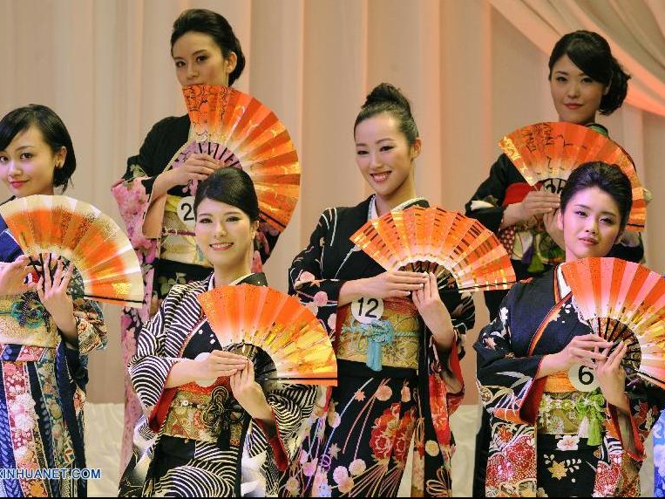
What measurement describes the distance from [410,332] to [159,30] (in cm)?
440

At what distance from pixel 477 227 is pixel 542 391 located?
82 cm

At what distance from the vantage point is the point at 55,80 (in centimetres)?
1173

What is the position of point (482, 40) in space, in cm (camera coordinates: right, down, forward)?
(78, -108, 1212)

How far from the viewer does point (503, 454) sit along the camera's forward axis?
690cm

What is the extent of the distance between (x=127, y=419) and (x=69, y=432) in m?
1.50

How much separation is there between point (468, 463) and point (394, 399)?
360cm

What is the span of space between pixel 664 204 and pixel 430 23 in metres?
1.51

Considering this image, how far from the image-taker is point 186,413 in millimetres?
6833

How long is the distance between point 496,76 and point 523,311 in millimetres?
5368

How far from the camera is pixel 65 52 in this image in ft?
38.1

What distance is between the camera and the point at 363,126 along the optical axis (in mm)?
7989

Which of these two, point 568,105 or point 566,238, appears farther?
point 568,105

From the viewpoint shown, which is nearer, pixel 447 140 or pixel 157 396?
pixel 157 396

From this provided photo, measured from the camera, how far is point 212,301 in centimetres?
677

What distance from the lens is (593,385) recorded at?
6.73 m

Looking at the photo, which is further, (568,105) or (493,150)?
(493,150)

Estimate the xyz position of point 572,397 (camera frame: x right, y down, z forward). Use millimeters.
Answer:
(691, 426, 6756)

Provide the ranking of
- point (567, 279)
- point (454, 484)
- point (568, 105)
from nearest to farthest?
point (567, 279)
point (568, 105)
point (454, 484)

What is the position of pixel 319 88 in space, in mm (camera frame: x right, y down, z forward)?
(-67, -830, 12086)

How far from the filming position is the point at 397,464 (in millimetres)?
7502

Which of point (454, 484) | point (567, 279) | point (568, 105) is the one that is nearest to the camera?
point (567, 279)

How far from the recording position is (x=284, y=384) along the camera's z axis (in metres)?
6.82
